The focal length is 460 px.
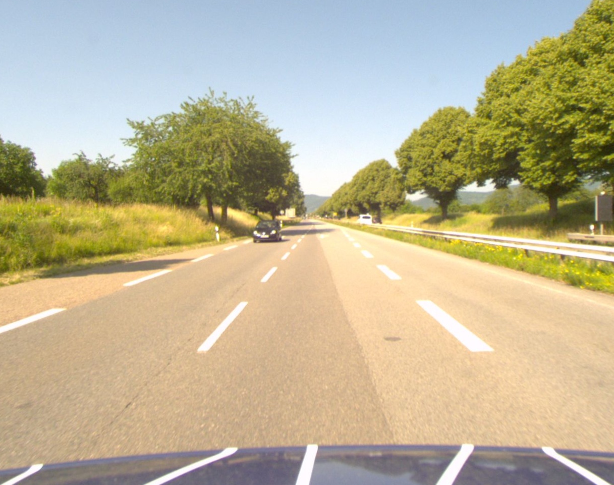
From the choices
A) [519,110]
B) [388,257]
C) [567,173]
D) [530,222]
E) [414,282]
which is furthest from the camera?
[530,222]

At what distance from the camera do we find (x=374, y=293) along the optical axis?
9631 millimetres

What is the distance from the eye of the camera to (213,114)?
3570cm

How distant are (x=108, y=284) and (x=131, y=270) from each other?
3160 mm

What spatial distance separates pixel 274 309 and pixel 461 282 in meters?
4.83

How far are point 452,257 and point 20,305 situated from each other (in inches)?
516

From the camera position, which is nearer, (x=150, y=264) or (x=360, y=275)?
(x=360, y=275)

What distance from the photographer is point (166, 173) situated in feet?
119

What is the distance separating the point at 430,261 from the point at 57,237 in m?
14.2

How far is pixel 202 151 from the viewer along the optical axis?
3498 centimetres

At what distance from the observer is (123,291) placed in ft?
36.3

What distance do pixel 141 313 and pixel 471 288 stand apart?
6.78 m

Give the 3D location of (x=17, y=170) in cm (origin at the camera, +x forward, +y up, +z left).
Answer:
(6719, 1064, 4227)

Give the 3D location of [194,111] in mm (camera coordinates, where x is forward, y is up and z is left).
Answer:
(35678, 10290, 8822)

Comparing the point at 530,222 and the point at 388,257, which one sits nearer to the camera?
the point at 388,257

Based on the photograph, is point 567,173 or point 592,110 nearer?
point 592,110

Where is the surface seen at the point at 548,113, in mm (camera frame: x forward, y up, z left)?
(30158, 8661, -16199)

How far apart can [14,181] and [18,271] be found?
6269 centimetres

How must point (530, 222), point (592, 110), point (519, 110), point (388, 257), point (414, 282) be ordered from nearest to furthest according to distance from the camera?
point (414, 282) < point (388, 257) < point (592, 110) < point (519, 110) < point (530, 222)

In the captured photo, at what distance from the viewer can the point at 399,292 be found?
31.8ft

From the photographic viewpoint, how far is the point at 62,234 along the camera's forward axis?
61.5ft

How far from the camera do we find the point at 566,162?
31.4 meters

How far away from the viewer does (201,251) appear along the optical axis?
2310cm
